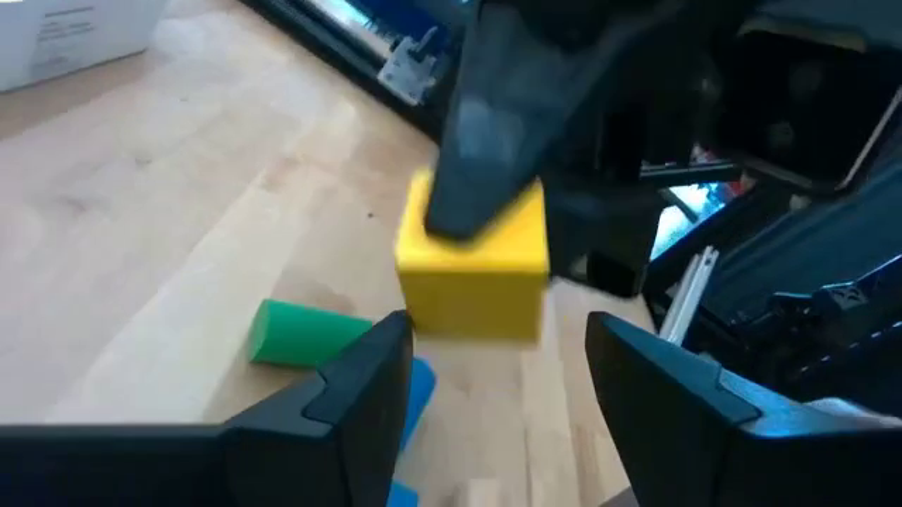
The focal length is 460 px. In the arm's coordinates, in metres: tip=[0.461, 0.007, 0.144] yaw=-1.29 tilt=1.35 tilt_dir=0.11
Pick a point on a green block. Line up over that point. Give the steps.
Green block: pixel (302, 335)
Spot straight below the gripper: (496, 337)
Error right in the image ≈ -0.020 m
Error up in the image ≈ 0.078 m
Image right, in the arm's axes = (cos(yaw), sin(yaw)) = (cos(-1.29), sin(-1.29)) = (0.277, -0.961)
Image up, in the arm's axes = (-sin(yaw), cos(yaw)) = (0.961, 0.277)
Move = error right × image right + error up × image up = -0.020 × (0.277, -0.961) + 0.078 × (0.961, 0.277) = (0.069, 0.041) m
New position = tip + move = (0.461, 0.007) + (0.069, 0.041) = (0.530, 0.048) m
Distance to move = √(0.069² + 0.041²) = 0.080 m
Lined up to begin with (within 0.02 m)? 0.080 ≥ 0.02, so no
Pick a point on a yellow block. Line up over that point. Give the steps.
Yellow block: pixel (474, 283)
Spot straight below the gripper: (496, 337)
Error right in the image ≈ -0.019 m
Error up in the image ≈ -0.007 m (measured in the arm's xy plane; from this camera angle, the point appears above the landing spot)
Image right, in the arm's axes = (cos(yaw), sin(yaw)) = (cos(-1.29), sin(-1.29)) = (0.277, -0.961)
Image up, in the arm's axes = (-sin(yaw), cos(yaw)) = (0.961, 0.277)
Move = error right × image right + error up × image up = -0.019 × (0.277, -0.961) + (-0.007) × (0.961, 0.277) = (-0.012, 0.016) m
New position = tip + move = (0.461, 0.007) + (-0.012, 0.016) = (0.449, 0.023) m
Distance to move = √((-0.012)² + 0.016²) = 0.02000 m
Lined up to begin with (within 0.02 m)? 0.02000 ≥ 0.02, so no
